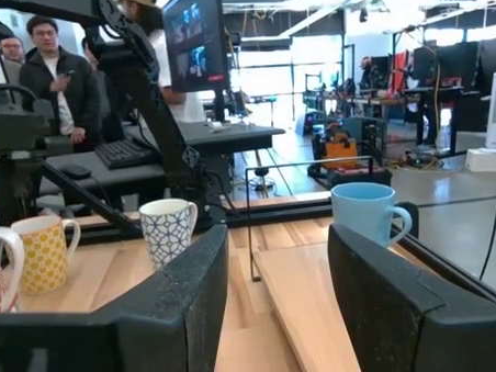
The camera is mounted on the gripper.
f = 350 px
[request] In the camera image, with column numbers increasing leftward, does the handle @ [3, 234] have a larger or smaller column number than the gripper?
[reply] larger
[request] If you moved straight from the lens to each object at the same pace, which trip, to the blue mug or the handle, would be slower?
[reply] the blue mug
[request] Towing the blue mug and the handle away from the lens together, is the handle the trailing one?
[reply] yes
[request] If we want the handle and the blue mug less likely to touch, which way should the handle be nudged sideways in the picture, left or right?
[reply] left
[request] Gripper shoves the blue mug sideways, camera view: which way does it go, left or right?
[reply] right
